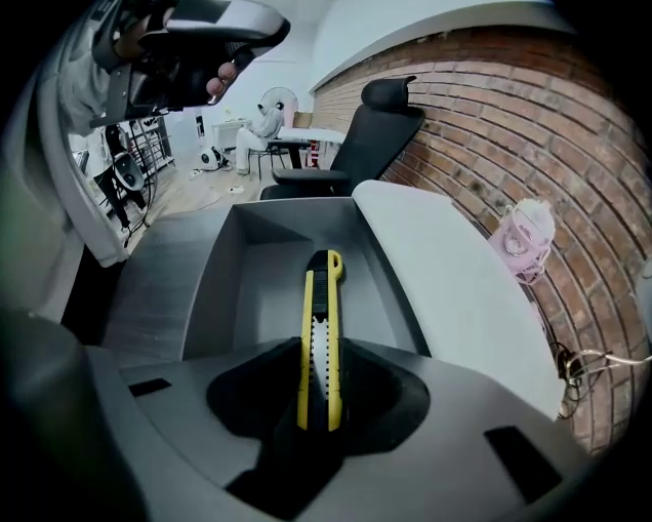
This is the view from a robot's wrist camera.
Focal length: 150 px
Operator: Say which is nearer to the lens: the point at (449,275) or point (317,118). Format: JSON
Robot: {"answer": "point at (449,275)"}
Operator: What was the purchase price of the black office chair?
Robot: The photo cannot show that.
Operator: Which is the more faraway one, point (289,216) or point (443,254)? Format: JSON
Robot: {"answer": "point (289,216)"}
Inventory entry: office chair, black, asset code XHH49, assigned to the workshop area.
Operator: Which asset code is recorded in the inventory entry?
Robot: The recorded asset code is XHH49.
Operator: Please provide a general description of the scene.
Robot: The photo is a wide-angle, wrist-level view of a room with a brick-patterned wall on the right and a light wooden floor. A utility knife is in the foreground, in front of a grey open container, with a white table surface beside it. A black office chair stands further back, and a person in light clothing is seated in the background.
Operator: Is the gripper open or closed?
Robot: The gripper appears to be closed, with its dark fingertips around the yellow and black tool.
